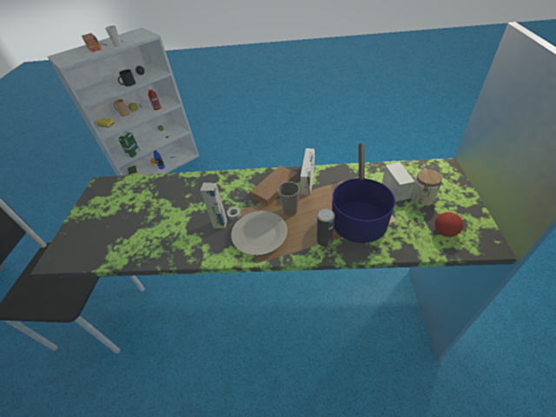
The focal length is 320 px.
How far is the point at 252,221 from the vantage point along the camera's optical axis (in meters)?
1.141

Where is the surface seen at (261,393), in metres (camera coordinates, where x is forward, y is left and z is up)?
(1.550, 0.079, -0.912)

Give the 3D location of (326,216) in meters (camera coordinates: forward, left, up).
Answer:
(0.961, -0.147, -0.025)

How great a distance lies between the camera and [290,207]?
1.113 m

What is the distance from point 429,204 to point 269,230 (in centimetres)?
58.1

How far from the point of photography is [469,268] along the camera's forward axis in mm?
1236

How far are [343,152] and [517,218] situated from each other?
6.411 ft

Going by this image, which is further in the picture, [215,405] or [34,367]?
[34,367]

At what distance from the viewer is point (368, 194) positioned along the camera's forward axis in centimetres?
113.4

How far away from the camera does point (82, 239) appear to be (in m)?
1.159

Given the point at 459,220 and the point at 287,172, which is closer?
the point at 459,220

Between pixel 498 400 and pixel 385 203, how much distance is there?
116.5 cm

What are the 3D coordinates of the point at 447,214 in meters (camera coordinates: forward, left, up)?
(1.008, -0.543, -0.018)

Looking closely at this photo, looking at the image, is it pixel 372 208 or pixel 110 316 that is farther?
pixel 110 316

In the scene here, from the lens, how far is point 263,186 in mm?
1230

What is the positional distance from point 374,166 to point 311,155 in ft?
0.926

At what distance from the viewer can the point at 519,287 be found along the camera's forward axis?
1.823m

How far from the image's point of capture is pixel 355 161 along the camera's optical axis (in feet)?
8.953

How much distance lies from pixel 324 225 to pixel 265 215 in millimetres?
263

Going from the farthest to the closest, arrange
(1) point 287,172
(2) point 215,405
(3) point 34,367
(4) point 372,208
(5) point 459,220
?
(3) point 34,367 → (2) point 215,405 → (1) point 287,172 → (4) point 372,208 → (5) point 459,220

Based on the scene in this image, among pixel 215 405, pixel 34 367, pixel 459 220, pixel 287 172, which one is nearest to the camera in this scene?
pixel 459 220

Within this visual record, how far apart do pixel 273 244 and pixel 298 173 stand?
0.388m

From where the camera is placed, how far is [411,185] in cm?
111.8
